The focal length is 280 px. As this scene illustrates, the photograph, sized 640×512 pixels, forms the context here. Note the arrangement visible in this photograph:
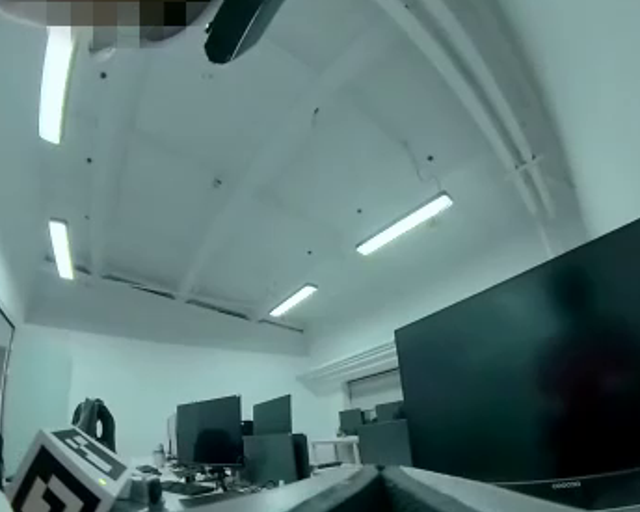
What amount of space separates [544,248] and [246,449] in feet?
12.270

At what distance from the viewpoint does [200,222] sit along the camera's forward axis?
12.469ft

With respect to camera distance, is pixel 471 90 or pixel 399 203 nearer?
pixel 471 90

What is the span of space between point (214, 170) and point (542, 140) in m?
3.344

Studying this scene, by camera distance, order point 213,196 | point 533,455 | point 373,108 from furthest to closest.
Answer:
point 213,196
point 373,108
point 533,455

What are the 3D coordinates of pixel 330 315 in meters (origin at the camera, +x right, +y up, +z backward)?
(0.194, -1.228, -5.801)

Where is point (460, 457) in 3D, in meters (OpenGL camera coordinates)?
(0.245, -0.356, -0.374)

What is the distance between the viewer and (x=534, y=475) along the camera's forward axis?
0.846ft

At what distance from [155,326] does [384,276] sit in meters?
4.115

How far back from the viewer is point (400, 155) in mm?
2999

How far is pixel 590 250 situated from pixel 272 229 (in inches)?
150.27

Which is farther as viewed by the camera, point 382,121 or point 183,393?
point 183,393

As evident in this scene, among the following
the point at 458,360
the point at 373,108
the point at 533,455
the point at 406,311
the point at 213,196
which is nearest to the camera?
the point at 533,455

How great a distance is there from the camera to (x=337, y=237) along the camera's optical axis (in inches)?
163.50

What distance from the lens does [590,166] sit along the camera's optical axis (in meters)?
1.340

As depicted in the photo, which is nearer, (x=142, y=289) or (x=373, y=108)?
(x=373, y=108)

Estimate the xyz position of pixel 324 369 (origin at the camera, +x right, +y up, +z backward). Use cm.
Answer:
(3.8, -218.4, -517.6)

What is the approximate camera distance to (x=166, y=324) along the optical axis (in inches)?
188.59

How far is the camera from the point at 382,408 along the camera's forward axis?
13.233 feet

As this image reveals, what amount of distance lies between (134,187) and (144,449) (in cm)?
367.3

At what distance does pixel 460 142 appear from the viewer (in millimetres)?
2774

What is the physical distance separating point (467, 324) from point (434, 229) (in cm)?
369.5

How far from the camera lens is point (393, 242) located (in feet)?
13.450
